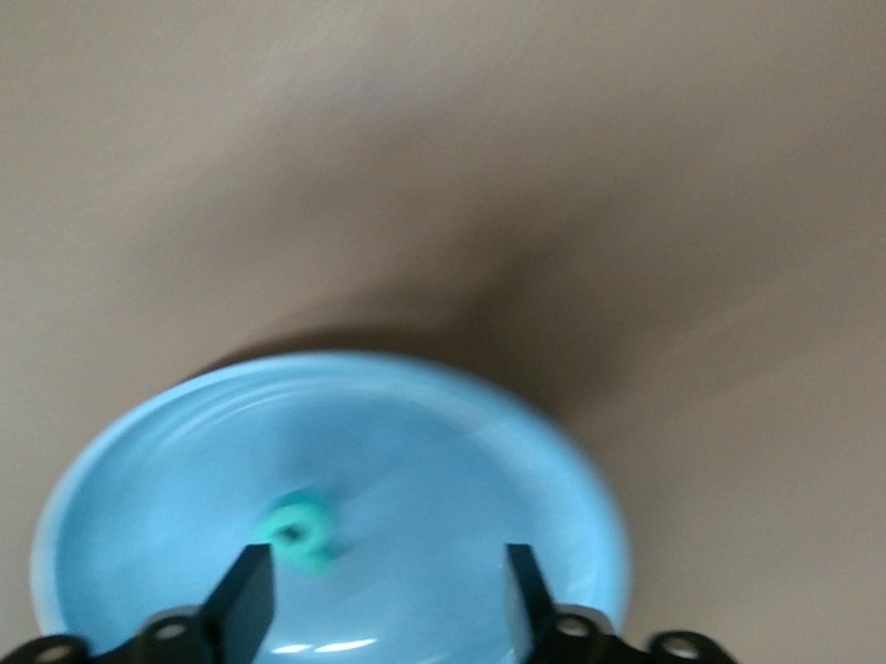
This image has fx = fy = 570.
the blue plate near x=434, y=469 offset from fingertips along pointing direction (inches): 1
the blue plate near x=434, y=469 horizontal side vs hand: right
